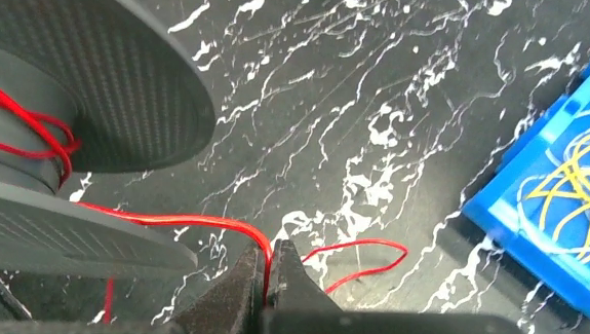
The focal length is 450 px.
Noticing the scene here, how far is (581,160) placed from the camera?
1.269 feet

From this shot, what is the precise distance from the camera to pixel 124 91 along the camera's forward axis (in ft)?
0.530

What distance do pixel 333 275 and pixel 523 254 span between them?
146mm

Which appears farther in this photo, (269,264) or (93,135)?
(93,135)

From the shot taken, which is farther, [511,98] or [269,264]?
[511,98]

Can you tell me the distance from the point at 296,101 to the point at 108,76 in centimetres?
27.9

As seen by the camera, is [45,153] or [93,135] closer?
[45,153]

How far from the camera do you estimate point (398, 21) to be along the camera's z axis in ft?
1.498

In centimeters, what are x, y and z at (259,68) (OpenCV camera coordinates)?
(-3.5, -9.5, 43.7)

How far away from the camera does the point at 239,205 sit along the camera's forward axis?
386 millimetres

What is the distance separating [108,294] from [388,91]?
305 millimetres

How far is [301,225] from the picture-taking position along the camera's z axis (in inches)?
14.88

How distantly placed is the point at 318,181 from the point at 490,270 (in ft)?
0.531

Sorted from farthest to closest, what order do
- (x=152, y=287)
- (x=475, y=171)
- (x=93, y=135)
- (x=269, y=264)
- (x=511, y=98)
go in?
1. (x=511, y=98)
2. (x=475, y=171)
3. (x=152, y=287)
4. (x=93, y=135)
5. (x=269, y=264)

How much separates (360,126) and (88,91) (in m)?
0.284

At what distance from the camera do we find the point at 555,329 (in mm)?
343

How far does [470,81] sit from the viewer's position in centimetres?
42.9

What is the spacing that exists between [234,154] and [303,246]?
0.341 feet

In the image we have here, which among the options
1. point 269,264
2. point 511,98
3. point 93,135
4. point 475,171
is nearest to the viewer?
point 269,264

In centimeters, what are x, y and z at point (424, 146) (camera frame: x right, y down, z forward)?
(11.7, -1.8, 40.4)

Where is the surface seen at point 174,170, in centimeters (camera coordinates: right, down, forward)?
(-10.7, 0.3, 39.8)

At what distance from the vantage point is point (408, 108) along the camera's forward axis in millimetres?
419

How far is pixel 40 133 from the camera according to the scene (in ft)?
0.508
